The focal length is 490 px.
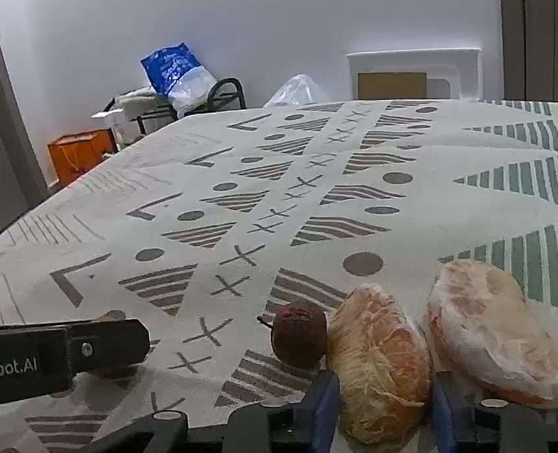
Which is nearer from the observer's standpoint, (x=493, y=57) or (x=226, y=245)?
(x=226, y=245)

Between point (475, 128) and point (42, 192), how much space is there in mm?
2758

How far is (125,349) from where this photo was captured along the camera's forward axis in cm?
17.6

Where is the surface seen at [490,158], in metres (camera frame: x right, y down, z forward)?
(0.138, -0.047, 0.302)

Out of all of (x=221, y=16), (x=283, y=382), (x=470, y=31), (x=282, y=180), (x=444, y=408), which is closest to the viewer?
(x=444, y=408)

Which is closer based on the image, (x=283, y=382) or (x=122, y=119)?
(x=283, y=382)

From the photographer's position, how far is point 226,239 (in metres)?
0.28

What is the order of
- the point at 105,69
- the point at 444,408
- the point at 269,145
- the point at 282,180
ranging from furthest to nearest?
the point at 105,69
the point at 269,145
the point at 282,180
the point at 444,408

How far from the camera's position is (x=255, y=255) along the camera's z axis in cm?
25.3

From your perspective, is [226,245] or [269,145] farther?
[269,145]

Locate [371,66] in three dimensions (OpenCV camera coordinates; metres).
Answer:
(0.300, -0.556, 1.622)

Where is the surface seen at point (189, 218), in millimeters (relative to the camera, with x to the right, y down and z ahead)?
(-59, -6, 318)

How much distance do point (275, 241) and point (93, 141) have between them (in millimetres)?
2311

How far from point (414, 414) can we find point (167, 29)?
2.08 metres

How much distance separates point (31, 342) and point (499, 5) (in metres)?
1.61

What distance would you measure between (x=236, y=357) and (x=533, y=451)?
0.497ft

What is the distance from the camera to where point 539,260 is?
202mm

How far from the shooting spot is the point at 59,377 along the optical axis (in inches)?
5.21

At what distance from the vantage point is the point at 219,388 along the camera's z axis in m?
0.19

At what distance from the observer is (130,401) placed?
196 millimetres

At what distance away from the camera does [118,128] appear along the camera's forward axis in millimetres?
2092

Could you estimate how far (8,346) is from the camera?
11.7 cm

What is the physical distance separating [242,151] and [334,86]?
143.0cm
